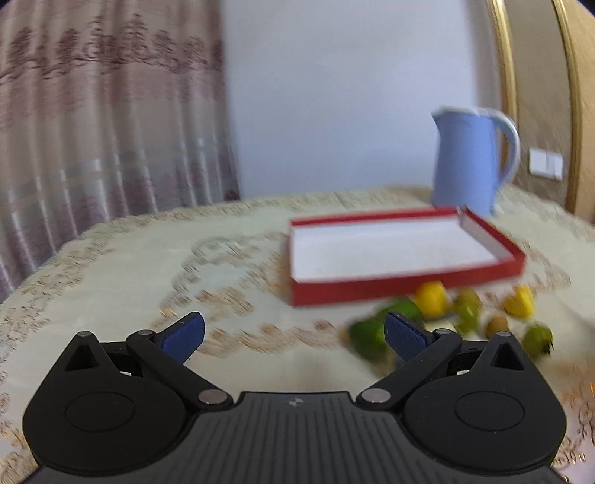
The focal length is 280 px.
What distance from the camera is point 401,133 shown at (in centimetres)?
104.9

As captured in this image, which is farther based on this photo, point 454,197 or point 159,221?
point 159,221

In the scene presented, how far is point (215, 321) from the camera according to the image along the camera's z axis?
284 millimetres

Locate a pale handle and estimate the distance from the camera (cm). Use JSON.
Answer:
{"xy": [514, 145], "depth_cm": 42.3}

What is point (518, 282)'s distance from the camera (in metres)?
0.289

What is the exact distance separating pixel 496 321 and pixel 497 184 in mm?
426

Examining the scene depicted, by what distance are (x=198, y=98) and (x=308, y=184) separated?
0.674m

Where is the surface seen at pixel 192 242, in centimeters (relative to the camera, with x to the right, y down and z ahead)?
(-19.0, -1.1, 48.9)

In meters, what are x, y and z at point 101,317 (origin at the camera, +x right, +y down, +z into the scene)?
(-0.251, 0.090, 0.289)

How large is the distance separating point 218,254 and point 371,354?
29.9 centimetres

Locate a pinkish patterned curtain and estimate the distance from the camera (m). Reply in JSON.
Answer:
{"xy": [93, 123], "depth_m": 0.652}

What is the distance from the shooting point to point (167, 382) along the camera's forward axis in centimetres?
6.4

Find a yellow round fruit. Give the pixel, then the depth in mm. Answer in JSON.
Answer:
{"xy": [430, 298], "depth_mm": 238}

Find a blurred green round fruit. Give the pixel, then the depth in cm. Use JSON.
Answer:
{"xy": [365, 336], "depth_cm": 22.3}

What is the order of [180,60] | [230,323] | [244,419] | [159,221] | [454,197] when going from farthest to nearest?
[180,60] → [159,221] → [454,197] → [230,323] → [244,419]

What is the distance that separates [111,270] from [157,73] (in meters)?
0.858

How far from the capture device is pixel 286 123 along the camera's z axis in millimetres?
1208

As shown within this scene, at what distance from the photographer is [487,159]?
46.5cm

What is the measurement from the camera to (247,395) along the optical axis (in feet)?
0.198

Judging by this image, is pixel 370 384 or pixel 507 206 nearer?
pixel 370 384

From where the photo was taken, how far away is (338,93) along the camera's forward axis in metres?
1.066
